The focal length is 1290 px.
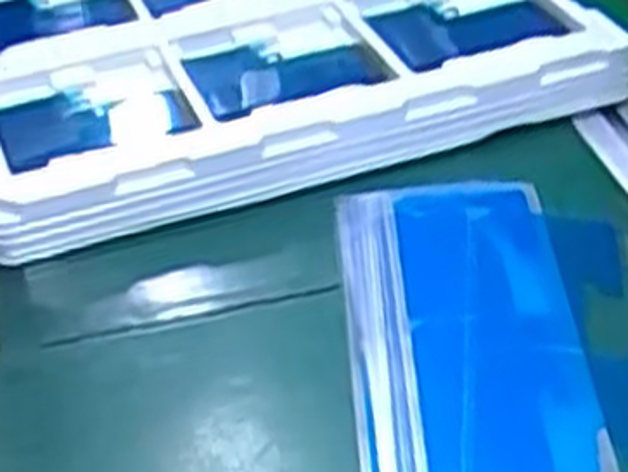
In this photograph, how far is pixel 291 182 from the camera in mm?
590

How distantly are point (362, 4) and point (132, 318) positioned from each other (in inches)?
8.88

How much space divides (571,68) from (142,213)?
0.684 feet

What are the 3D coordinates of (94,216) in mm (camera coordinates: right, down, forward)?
(-98, -8, 570)

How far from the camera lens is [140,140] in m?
0.607

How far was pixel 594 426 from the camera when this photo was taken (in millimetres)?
455

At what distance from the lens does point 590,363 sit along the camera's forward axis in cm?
48.0

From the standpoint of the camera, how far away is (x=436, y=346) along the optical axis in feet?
1.631

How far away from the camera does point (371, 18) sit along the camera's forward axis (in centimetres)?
67.2

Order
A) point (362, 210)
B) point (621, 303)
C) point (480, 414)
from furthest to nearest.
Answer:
point (362, 210)
point (621, 303)
point (480, 414)

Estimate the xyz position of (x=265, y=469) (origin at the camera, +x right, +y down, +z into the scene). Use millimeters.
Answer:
(-17, 82, 451)

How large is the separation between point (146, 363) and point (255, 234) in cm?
10.1

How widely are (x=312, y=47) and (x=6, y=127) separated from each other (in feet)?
0.529

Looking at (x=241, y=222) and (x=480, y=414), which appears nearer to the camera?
(x=480, y=414)

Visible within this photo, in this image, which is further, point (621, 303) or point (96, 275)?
point (96, 275)

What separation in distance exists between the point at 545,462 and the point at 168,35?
12.79 inches

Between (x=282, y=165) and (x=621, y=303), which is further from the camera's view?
(x=282, y=165)

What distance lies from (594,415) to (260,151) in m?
0.198

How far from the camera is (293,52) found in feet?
2.142

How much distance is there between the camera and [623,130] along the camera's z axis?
24.13 inches

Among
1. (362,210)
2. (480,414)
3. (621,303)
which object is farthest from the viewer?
(362,210)

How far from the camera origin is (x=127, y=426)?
48.5 centimetres

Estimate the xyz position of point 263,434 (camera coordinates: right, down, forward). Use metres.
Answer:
(-0.018, 0.072, 0.462)
